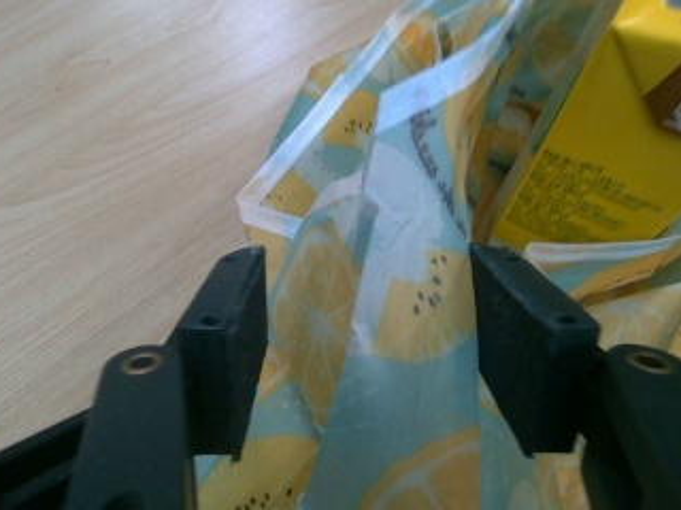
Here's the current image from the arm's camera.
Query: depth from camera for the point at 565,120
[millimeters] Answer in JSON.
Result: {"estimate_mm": 118}
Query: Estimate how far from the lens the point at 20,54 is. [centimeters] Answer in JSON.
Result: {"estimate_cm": 25.1}
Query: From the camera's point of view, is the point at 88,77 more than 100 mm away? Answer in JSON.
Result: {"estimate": true}
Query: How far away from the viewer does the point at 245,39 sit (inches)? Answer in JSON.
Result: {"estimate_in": 10.1}
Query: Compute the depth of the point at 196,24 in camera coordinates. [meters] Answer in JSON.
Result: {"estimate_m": 0.262}
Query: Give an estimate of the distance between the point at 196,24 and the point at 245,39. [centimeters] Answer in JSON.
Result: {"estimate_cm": 3.3}
